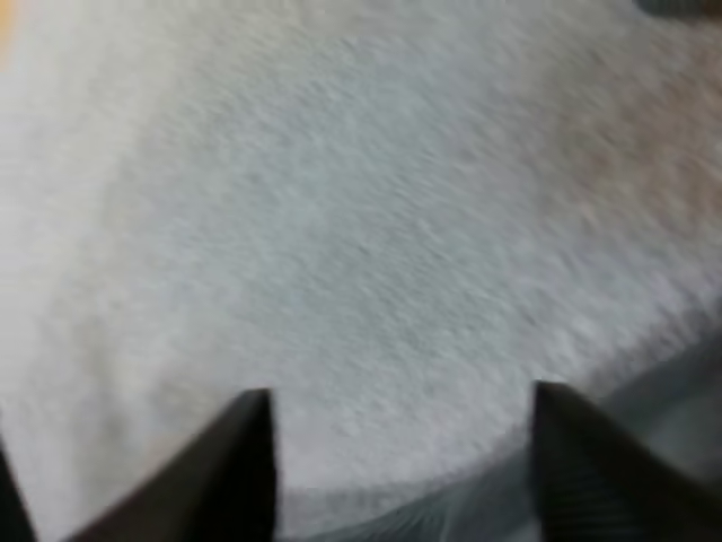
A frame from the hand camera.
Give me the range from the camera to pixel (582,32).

around 21.1 centimeters

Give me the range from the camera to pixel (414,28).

around 25.4 centimeters

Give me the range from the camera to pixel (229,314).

around 36.6 centimeters

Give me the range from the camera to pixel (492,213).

around 24.4 centimeters

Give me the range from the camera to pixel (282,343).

around 33.9 centimeters

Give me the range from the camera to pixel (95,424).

around 50.2 centimeters

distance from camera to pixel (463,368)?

around 26.4 centimeters

